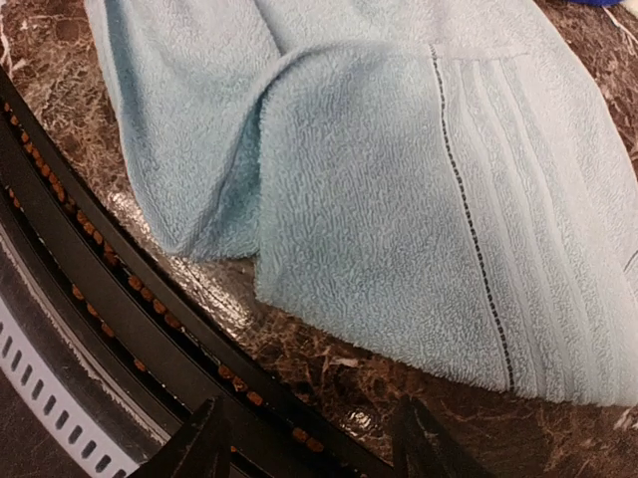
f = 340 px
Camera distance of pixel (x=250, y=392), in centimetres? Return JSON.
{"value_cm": 14}
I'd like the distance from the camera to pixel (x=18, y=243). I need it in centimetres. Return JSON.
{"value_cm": 14}
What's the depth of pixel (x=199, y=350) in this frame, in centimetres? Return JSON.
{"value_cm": 14}
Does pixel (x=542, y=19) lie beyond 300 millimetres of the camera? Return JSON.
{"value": false}
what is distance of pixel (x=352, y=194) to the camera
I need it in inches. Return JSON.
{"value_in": 5}
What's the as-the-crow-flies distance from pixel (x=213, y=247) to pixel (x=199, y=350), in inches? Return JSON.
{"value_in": 2}
